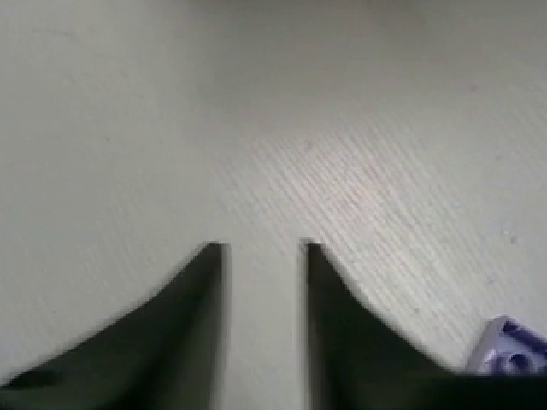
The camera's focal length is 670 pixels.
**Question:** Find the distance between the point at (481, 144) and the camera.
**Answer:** 32.8 centimeters

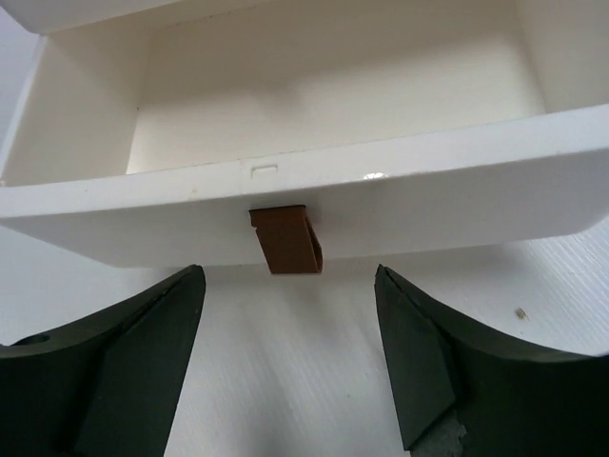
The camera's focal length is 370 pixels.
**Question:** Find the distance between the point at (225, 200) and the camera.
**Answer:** 12.6 centimeters

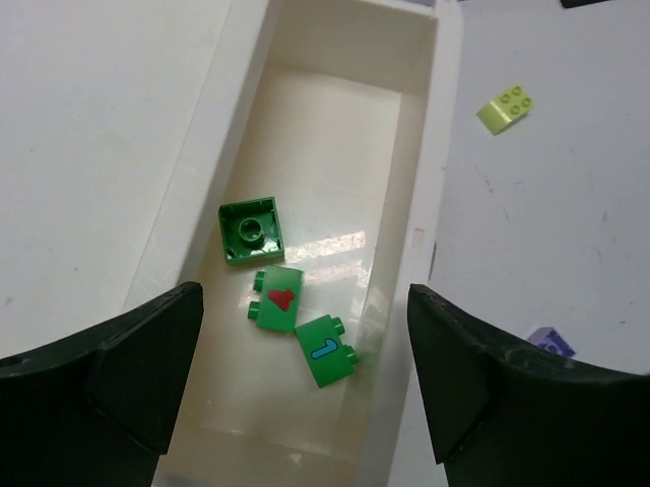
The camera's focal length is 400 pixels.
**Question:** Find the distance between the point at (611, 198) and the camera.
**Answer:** 42.4 centimeters

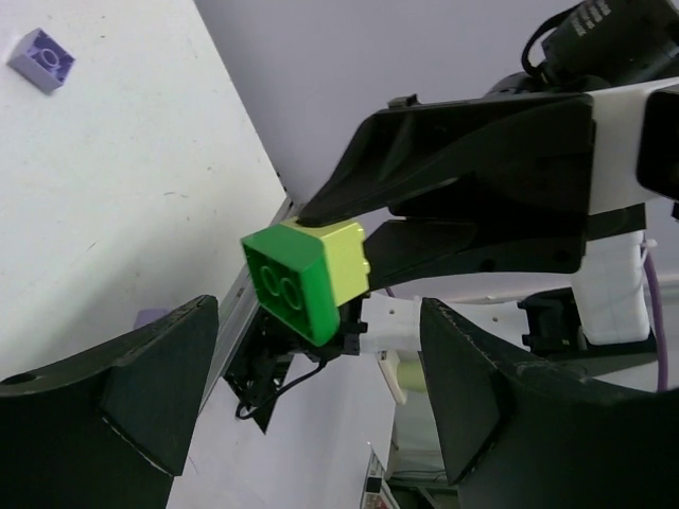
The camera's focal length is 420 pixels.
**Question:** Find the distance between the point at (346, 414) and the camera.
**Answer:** 79.6 centimeters

